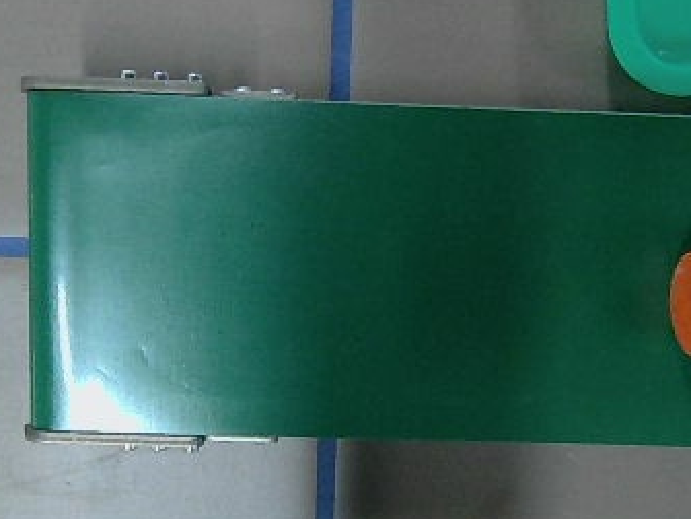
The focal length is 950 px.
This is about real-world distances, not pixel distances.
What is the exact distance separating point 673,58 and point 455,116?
143 mm

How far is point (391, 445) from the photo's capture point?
0.501 meters

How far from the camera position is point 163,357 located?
16.61 inches

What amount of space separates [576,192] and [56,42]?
0.873 ft

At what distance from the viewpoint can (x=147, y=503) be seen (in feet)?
1.630

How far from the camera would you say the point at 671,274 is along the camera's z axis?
16.95 inches

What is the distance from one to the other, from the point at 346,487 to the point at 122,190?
0.198 meters

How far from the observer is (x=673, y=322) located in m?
0.426

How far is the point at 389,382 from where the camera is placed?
42.5 cm

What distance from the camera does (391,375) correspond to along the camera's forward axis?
42.6cm

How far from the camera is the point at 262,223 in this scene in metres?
0.422

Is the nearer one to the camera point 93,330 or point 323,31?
point 93,330

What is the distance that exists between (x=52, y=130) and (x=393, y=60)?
176mm

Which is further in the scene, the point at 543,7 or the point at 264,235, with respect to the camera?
the point at 543,7

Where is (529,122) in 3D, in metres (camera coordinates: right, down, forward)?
(0.081, -0.060, 0.425)

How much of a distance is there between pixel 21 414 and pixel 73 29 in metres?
0.198

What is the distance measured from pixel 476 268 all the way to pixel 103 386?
0.572 feet

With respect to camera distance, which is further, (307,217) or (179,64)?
(179,64)

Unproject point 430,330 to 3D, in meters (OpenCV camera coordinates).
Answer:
(0.038, 0.032, 0.426)

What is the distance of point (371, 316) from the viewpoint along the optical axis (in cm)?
42.5

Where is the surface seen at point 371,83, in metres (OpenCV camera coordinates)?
(0.013, -0.089, 0.495)
